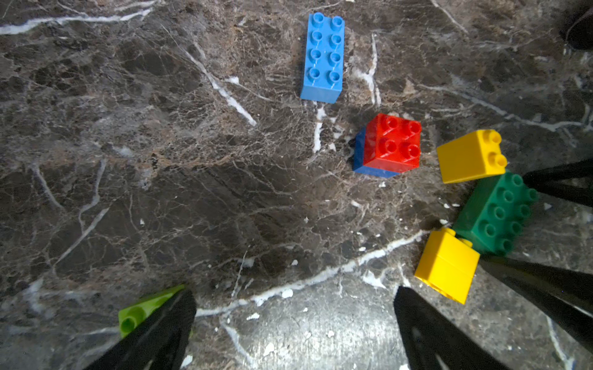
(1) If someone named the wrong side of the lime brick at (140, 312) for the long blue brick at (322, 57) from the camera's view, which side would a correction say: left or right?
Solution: Right
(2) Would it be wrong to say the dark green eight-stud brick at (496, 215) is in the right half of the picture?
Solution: No
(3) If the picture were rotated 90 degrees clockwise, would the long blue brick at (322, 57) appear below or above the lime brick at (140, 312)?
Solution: Below
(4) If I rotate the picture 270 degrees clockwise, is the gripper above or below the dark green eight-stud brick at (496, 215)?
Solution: Below
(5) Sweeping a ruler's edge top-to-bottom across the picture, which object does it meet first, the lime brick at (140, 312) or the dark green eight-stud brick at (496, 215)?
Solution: The dark green eight-stud brick
